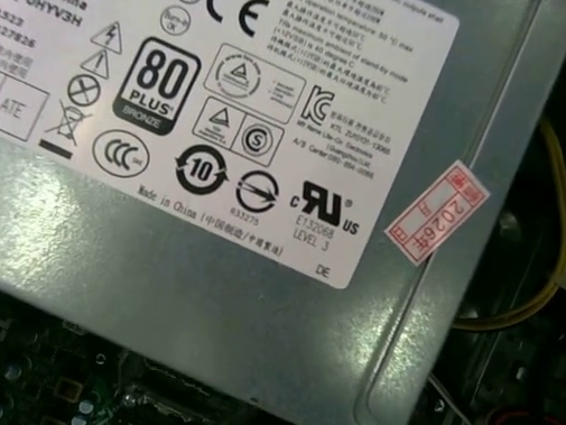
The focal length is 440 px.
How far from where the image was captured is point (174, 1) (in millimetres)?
61

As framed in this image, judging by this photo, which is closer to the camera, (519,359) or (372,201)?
(372,201)

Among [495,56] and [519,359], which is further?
[519,359]

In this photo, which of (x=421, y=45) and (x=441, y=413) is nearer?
(x=421, y=45)

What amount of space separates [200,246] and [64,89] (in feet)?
0.094

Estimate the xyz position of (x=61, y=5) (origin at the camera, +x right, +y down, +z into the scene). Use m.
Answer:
(-0.031, -0.029, 0.059)

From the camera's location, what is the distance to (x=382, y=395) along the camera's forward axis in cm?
6.3

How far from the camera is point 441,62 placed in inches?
2.56

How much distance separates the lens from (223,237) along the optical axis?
0.061m

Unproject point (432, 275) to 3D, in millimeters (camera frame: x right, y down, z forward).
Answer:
(21, 9, 64)

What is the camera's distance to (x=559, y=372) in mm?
221

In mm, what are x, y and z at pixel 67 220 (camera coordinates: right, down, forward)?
(-29, 1, 59)

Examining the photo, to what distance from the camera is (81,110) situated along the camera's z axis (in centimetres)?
5.9

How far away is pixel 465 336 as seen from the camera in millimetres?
223

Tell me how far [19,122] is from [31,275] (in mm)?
21

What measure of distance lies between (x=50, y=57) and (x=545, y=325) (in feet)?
0.787

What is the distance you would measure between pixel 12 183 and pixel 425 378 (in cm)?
6.3

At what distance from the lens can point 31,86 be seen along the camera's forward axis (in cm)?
5.9

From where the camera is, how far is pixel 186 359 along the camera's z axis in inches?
2.36

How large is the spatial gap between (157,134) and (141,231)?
1.4 centimetres
